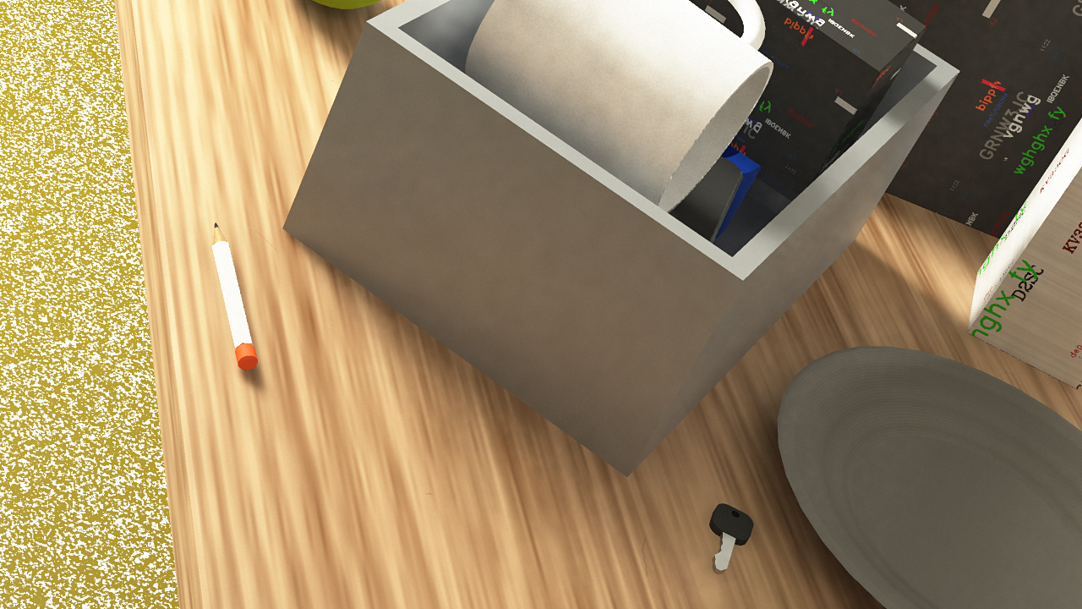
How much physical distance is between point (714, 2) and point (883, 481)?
0.26m

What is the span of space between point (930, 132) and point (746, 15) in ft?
0.85

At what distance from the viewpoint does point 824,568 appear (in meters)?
0.91

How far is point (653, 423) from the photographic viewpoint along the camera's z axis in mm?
889

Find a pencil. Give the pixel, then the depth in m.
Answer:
(233,302), 0.880 m

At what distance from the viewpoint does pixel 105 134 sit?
2006mm

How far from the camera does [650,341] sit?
873mm

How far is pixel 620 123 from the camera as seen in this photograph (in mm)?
889

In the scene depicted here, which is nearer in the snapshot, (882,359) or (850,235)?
(882,359)

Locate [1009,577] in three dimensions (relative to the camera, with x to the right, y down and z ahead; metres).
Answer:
(0.222, 0.129, 0.955)

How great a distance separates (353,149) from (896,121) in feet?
0.92

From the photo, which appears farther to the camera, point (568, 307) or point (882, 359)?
point (882, 359)

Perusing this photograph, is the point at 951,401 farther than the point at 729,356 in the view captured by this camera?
Yes

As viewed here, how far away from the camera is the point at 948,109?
116.5cm

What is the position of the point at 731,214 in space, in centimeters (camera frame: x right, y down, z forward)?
(10.2, -4.8, 107.7)

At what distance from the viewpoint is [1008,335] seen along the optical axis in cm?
111.0

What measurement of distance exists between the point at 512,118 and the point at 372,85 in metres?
0.07

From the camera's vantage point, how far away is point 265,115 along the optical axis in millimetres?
1011
